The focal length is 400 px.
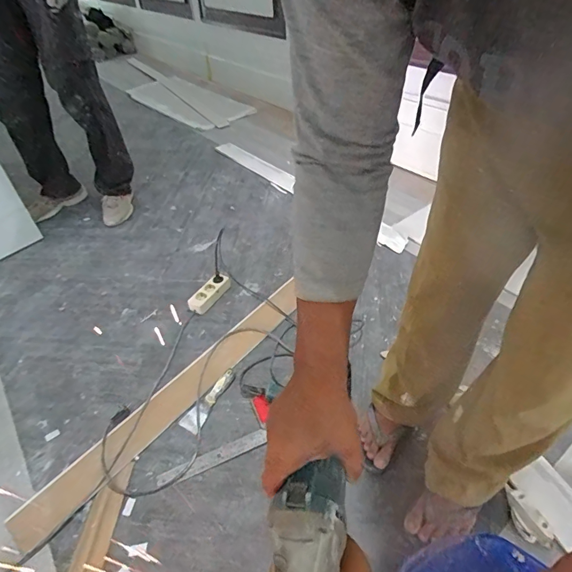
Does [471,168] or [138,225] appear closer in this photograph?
[471,168]

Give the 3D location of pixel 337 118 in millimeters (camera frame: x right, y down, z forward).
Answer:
(42, -139, 331)

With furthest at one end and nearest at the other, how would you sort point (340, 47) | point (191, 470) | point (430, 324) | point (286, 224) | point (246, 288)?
point (286, 224), point (246, 288), point (191, 470), point (430, 324), point (340, 47)

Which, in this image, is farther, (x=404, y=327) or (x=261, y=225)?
(x=261, y=225)

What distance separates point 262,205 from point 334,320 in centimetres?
141.9

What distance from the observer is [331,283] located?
0.373 m

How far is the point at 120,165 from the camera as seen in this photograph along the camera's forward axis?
1.752 meters

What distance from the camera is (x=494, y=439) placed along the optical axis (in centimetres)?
65.9

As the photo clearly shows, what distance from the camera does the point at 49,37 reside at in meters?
1.353

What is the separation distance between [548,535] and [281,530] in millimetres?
704

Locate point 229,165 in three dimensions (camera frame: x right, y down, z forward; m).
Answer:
(-0.302, -0.643, 2.132)

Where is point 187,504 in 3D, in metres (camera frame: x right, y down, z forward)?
(-0.214, 0.477, 0.867)

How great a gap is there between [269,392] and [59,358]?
64.8 cm

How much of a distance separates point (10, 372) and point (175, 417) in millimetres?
542

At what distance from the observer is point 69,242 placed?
1611 mm

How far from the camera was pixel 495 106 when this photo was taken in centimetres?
46.5

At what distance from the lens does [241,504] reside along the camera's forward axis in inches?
33.60

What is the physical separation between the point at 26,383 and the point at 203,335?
509 millimetres

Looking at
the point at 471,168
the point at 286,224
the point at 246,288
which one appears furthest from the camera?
the point at 286,224

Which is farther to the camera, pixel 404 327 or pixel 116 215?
pixel 116 215

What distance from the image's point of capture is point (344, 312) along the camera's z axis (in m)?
0.394

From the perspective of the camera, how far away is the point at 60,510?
2.917ft

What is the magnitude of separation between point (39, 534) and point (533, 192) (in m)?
1.106
